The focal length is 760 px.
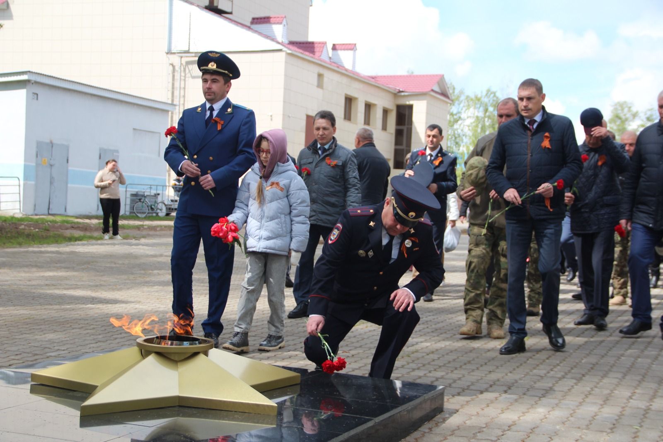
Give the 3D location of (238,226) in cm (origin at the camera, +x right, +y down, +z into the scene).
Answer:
(-78, 4, 636)

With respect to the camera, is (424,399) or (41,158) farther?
(41,158)

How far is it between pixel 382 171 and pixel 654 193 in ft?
12.6

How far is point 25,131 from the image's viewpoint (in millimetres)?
26609

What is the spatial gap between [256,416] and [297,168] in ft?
17.8

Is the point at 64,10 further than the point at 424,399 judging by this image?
Yes

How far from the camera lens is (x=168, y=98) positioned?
124 ft

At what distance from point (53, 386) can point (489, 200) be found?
197 inches

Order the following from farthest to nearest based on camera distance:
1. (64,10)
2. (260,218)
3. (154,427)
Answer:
(64,10) > (260,218) > (154,427)

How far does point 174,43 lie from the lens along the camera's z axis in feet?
124

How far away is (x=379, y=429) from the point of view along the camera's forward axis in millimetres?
3982

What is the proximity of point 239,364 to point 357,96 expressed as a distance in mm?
39046

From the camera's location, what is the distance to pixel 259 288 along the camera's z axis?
264 inches

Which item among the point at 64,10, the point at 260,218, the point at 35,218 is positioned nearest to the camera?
the point at 260,218

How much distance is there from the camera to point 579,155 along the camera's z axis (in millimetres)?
6898

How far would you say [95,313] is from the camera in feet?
27.8

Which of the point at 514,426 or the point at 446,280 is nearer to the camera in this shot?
the point at 514,426

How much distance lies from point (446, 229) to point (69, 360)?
299 inches

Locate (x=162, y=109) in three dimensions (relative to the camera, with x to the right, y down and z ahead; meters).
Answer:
(-7.32, -4.83, 32.78)

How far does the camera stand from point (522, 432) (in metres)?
4.48

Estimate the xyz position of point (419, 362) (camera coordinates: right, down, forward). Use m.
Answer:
(0.75, 1.21, 6.47)

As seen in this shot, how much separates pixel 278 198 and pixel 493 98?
55.2 metres

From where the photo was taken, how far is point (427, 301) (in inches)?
420
